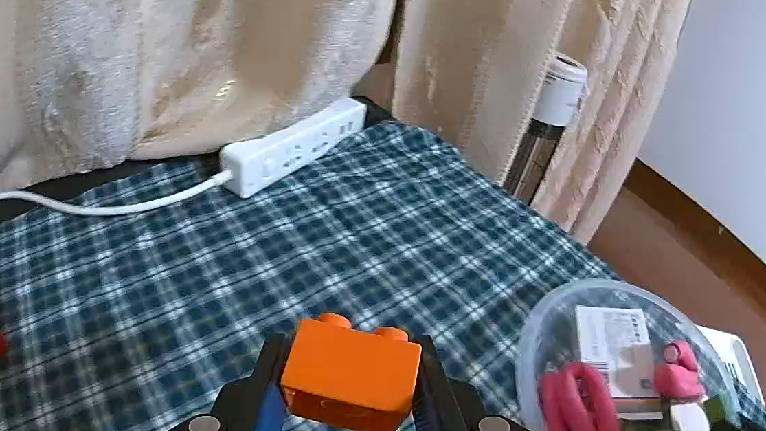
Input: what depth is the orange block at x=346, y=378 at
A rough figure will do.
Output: That's 4 inches.
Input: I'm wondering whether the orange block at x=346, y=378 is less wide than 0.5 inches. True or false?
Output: false
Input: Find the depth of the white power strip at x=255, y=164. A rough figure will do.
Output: Approximately 14 inches.
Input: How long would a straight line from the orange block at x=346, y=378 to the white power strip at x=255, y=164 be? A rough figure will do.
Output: The distance is about 12 inches.
